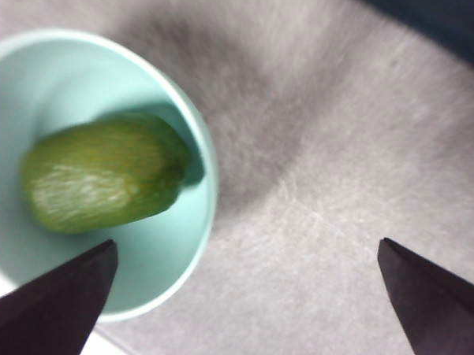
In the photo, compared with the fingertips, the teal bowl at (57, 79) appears higher.
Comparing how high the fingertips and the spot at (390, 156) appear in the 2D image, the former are lower.
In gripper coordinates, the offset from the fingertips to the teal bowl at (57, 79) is 90 millimetres left, 49 millimetres up and 67 millimetres forward.
